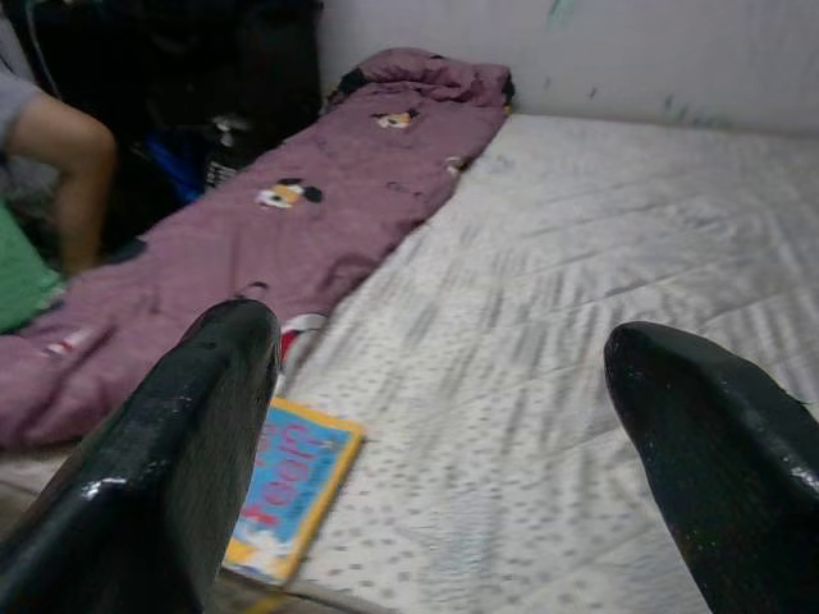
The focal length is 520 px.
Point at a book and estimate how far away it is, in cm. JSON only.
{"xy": [291, 486], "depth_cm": 46.6}
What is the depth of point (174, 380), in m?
0.068
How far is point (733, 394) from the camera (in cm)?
6.8
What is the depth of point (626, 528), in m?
0.437
